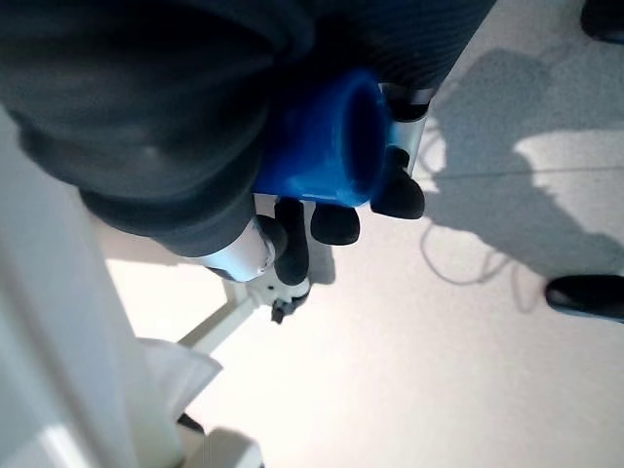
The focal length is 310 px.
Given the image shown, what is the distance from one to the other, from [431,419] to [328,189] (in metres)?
0.840

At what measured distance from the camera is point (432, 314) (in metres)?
0.639

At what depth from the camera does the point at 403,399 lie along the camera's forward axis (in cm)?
74.9

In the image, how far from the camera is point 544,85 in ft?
1.447

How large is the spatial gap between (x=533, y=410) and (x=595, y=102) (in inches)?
23.03

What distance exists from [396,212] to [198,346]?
0.400 m

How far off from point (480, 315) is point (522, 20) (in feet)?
1.582

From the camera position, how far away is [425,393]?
28.26 inches

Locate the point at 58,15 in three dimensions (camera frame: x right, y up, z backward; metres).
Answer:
(-0.029, 0.029, -0.037)

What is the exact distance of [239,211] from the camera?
7.6 centimetres

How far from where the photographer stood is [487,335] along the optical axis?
0.614 metres

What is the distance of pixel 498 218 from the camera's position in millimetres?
530

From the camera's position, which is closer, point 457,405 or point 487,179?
point 487,179

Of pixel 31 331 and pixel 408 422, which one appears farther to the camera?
pixel 408 422

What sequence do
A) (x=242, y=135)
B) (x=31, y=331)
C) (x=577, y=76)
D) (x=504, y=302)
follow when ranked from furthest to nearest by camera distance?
(x=504, y=302)
(x=577, y=76)
(x=31, y=331)
(x=242, y=135)

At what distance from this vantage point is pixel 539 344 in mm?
584

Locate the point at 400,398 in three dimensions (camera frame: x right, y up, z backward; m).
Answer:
(0.248, -0.361, -0.750)
